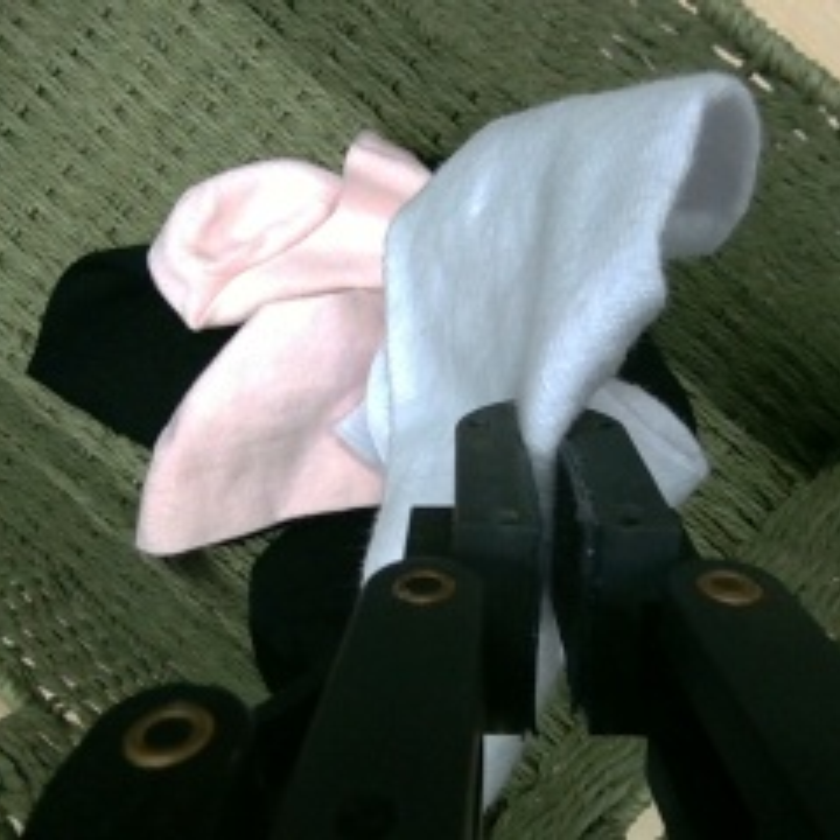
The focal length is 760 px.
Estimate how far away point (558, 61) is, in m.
0.24
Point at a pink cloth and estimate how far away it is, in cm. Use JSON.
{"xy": [264, 253], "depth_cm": 26.4}
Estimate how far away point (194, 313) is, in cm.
26.4
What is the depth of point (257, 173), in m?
0.27
